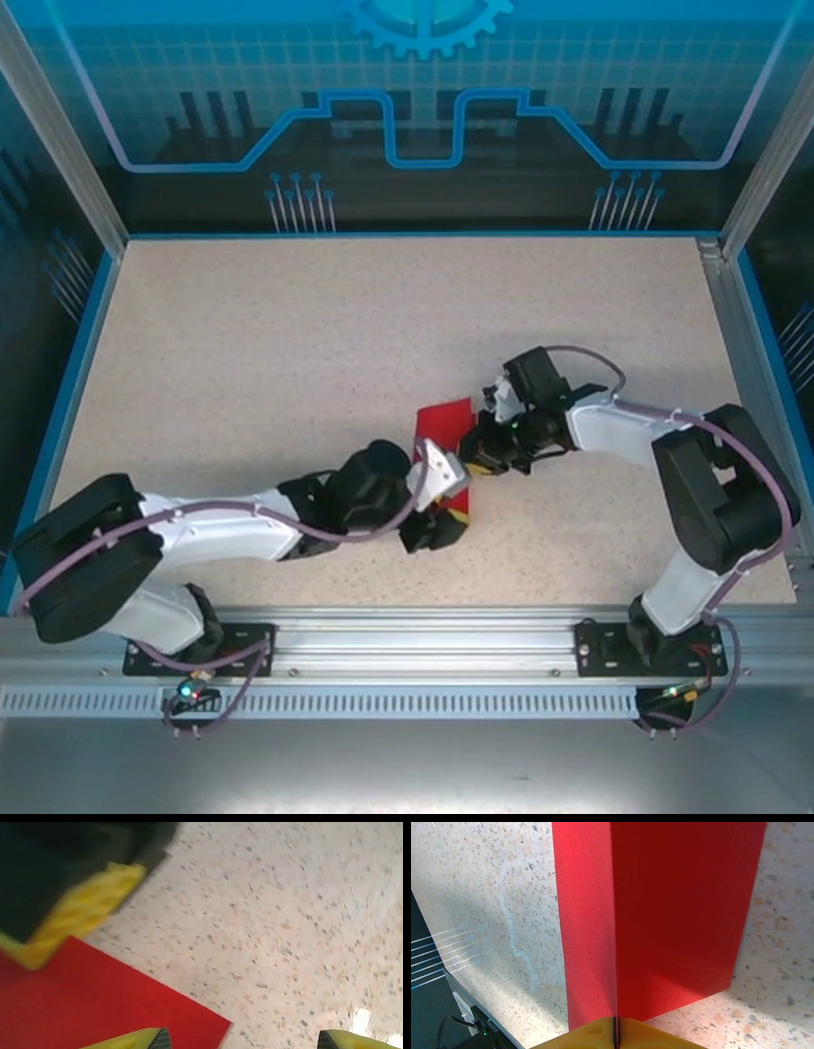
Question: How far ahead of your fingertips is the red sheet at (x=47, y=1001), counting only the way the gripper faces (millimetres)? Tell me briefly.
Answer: 37 mm.

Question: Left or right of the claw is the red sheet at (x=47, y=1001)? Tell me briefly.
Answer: Pretty sure it's left.

